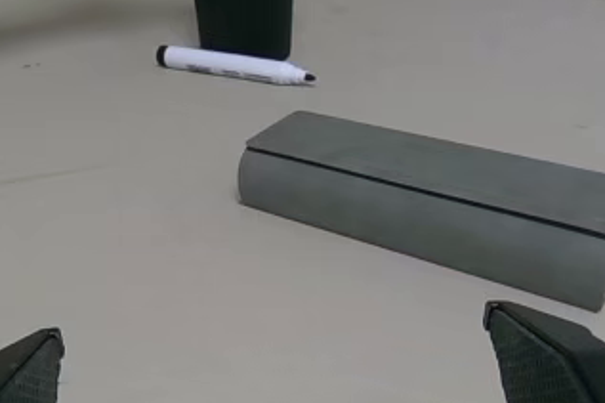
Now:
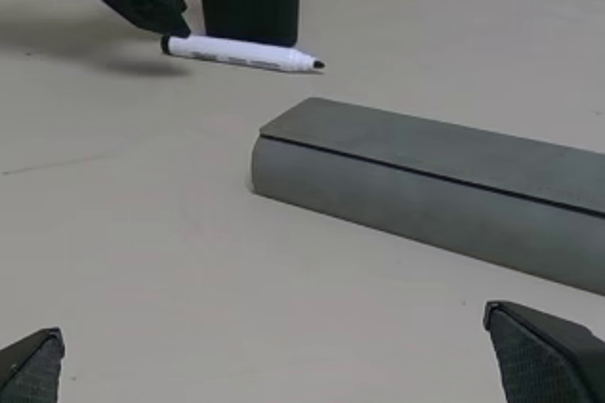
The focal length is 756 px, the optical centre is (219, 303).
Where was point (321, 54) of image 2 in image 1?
[312, 67]
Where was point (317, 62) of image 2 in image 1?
[308, 75]
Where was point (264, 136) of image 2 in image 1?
[251, 149]
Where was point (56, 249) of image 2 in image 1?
[47, 258]
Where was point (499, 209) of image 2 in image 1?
[475, 221]
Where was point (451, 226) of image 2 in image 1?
[430, 237]
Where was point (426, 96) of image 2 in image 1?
[414, 109]
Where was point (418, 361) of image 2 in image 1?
[394, 369]
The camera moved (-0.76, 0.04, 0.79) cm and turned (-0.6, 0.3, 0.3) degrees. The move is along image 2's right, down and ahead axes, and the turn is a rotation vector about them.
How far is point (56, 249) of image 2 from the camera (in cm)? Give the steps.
Same point in image 1: (47, 258)
Lens distortion: small
Corrected for the turn = (47, 258) rotated by (0.6, -0.3, -0.3) degrees = (42, 251)
Parallax in x = 42 − 56 = -14 px
Pixels from centre = 42 − 219 = -177 px
Depth = (focal length × move right − pixels from centre × move ahead) / parallax = (756 × (-0.76) − (-177) × 0.79) / (-14) = (-574.56 − (-139.83)) / (-14) = -434.73 / (-14) = 31.1 cm
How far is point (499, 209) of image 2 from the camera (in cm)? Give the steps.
Same point in image 1: (475, 221)
Lens distortion: small
Corrected for the turn = (475, 221) rotated by (0.6, -0.3, -0.3) degrees = (470, 212)
Parallax in x = 470 − 499 = -29 px
Pixels from centre = 470 − 219 = 251 px
Depth = (focal length × move right − pixels from centre × move ahead) / parallax = (756 × (-0.76) − 251 × 0.79) / (-29) = (-574.56 − 198.29) / (-29) = -772.85 / (-29) = 26.7 cm
